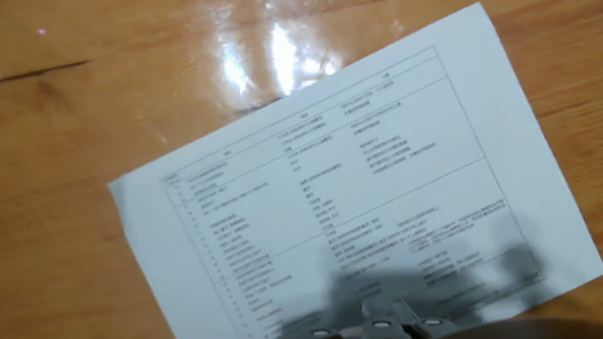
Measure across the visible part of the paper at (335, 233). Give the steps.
Physical size: about 29.9 cm
Edges: (165, 313), (543, 137)
Apparent size = sqrt((543 - 165)^2 + (313 - 137)^2) = 417 px
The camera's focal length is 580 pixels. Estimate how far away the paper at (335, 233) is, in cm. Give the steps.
Depth = focal length * physical size / apparent size = 580 * 29.9 / 417 = 41.6 cm
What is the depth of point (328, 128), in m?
0.417
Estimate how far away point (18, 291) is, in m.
0.431
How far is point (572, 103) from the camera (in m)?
0.411
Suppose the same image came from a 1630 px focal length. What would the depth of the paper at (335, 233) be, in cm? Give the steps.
Depth = focal length * physical size / apparent size = 1630 * 29.9 / 417 = 116.9 cm
